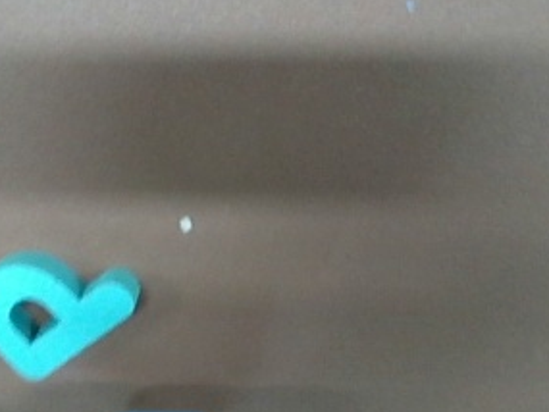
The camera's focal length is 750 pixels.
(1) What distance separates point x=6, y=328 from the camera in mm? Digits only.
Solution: 152
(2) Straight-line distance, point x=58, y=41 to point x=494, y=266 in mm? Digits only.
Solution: 102
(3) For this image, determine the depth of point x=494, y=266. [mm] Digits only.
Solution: 166
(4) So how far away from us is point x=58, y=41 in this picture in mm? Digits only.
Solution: 142
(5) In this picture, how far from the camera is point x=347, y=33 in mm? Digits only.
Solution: 147
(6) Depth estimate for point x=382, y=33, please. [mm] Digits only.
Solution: 148
